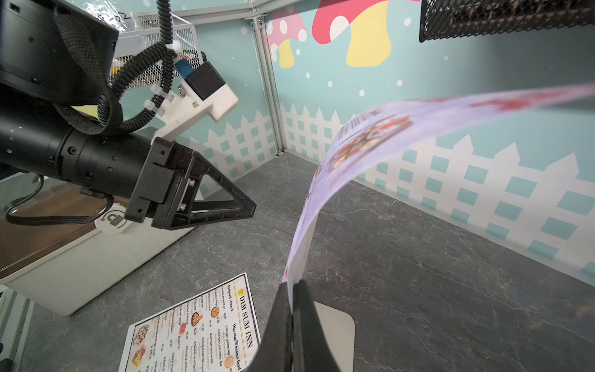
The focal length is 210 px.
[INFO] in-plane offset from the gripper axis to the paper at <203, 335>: Left: 14.4 centimetres / down: 26.6 centimetres
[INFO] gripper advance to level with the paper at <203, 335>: 13.0 centimetres
